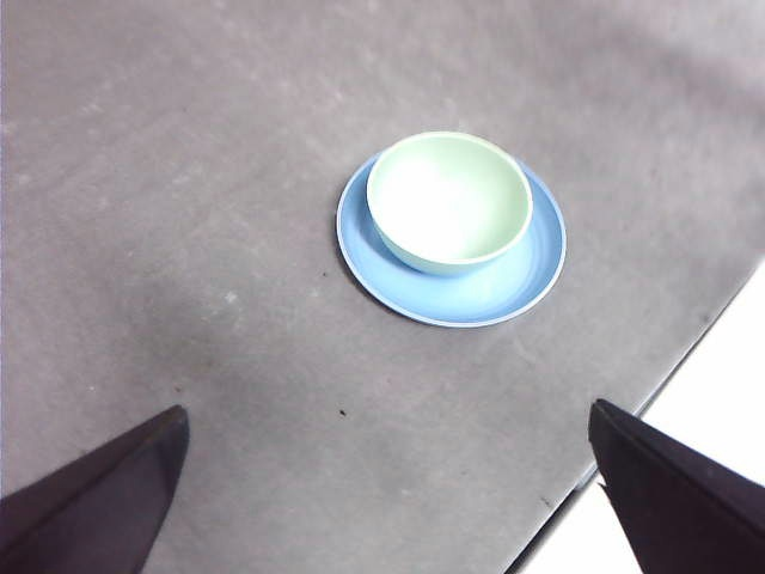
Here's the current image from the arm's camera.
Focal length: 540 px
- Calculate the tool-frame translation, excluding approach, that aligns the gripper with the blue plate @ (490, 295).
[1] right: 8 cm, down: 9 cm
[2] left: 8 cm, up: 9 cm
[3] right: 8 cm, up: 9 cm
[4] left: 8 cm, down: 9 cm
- 1
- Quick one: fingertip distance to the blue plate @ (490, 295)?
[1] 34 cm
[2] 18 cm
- 1
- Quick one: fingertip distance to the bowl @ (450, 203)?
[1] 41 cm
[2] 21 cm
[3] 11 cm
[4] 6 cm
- 1
